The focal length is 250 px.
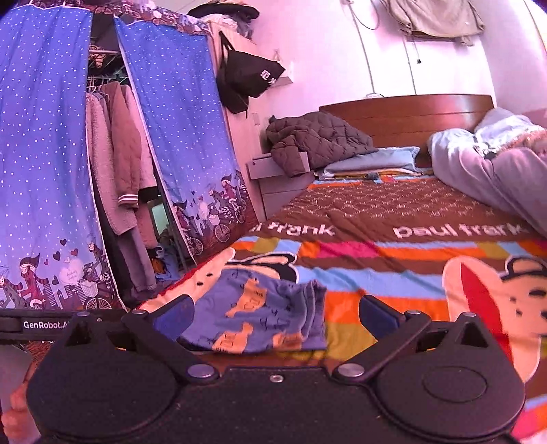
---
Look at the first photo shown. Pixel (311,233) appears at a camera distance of 0.73 m.
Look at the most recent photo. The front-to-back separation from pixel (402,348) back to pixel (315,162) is 1.48 m.
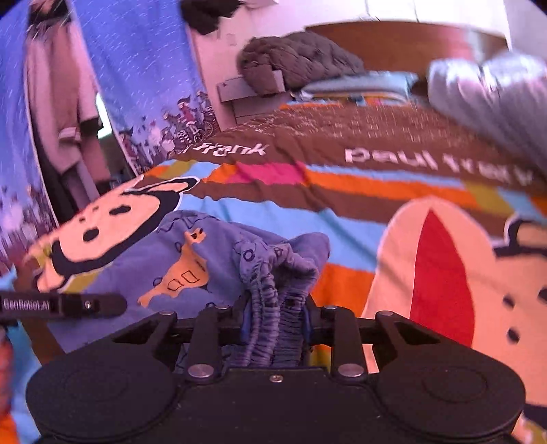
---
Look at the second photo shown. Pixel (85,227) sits 0.34 m from the camera.
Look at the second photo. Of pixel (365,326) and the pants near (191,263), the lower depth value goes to pixel (365,326).
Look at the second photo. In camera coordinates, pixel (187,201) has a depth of 0.37 m.
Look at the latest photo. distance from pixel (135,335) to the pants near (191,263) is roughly 0.14 m
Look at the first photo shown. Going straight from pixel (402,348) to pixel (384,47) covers 2.26 m.
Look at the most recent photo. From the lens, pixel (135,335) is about 0.07 m away.
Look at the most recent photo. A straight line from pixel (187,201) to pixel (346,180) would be 0.24 m long.
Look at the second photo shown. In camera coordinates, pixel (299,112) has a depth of 0.95 m.
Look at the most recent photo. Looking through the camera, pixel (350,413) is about 0.04 m away.
